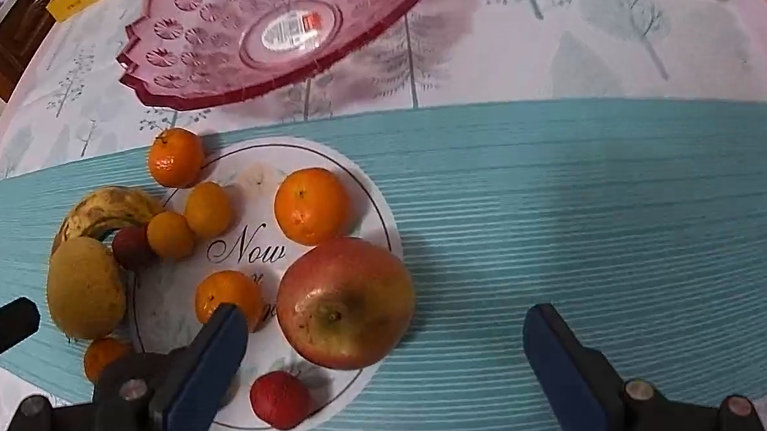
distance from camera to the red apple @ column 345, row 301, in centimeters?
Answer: 16.9
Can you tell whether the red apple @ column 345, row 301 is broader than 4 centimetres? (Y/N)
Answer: Y
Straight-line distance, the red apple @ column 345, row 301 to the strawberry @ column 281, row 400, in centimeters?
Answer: 6.9
